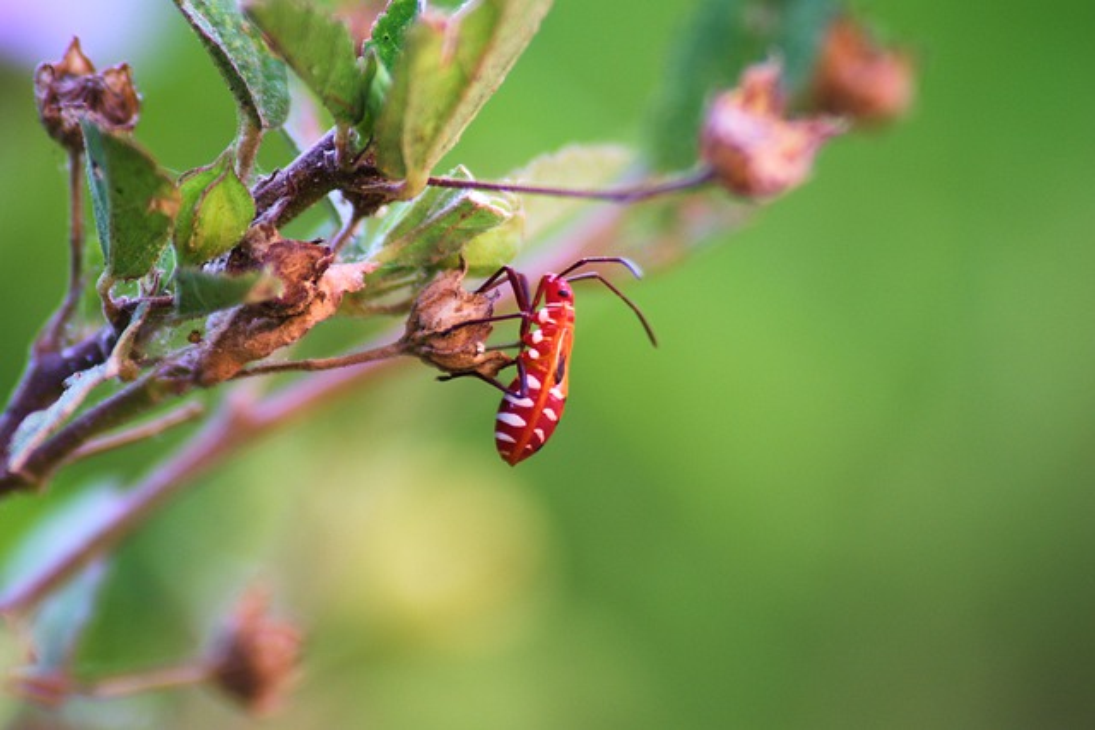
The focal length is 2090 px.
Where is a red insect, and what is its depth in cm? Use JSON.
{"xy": [543, 354], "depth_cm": 13.8}
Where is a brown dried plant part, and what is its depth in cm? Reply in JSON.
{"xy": [278, 312], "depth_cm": 11.7}
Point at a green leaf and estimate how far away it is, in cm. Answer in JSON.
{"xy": [440, 236], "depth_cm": 12.5}
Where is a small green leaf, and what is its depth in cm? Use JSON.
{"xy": [129, 202], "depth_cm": 11.6}
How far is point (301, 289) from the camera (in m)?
0.117
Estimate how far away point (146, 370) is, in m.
0.121
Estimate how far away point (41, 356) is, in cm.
12.8
